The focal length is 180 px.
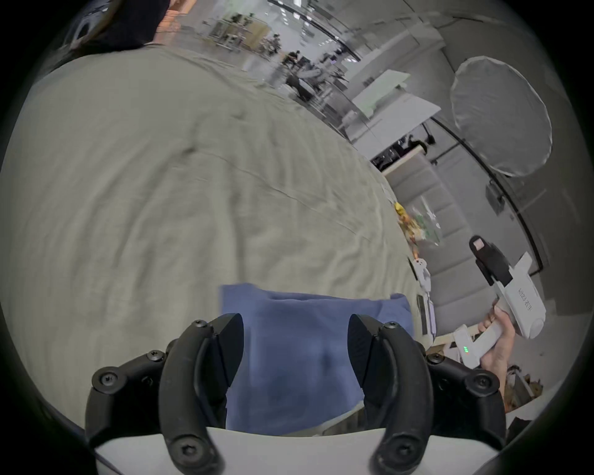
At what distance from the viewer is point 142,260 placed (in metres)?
0.124

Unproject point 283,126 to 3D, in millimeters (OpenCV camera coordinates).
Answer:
(-41, -335, 456)

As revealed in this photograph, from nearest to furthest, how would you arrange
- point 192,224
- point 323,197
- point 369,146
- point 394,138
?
point 192,224
point 323,197
point 394,138
point 369,146

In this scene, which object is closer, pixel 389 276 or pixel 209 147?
pixel 209 147

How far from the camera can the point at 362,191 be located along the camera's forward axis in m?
0.619

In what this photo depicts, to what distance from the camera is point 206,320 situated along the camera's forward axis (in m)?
0.143

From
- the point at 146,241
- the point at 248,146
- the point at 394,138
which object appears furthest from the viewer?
the point at 394,138

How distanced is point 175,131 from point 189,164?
8.7cm

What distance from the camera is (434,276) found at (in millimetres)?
714

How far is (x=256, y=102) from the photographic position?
0.438m

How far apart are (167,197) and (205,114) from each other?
0.232 metres

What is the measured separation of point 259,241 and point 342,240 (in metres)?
0.198

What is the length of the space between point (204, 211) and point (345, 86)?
168.09 inches

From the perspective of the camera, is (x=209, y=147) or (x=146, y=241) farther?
(x=209, y=147)

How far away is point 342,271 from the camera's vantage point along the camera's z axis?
0.318 metres

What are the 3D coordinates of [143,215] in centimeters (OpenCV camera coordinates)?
(-16.4, -2.5, 13.9)

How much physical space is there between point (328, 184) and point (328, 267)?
24.6 cm

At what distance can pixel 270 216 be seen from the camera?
26.1 centimetres

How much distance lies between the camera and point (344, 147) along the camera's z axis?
0.803 m

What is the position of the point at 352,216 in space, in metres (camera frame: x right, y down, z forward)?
(0.147, -0.060, 0.455)

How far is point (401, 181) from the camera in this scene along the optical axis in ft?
3.381

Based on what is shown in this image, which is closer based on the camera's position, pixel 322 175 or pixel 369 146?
pixel 322 175

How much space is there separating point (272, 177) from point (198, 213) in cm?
16.3
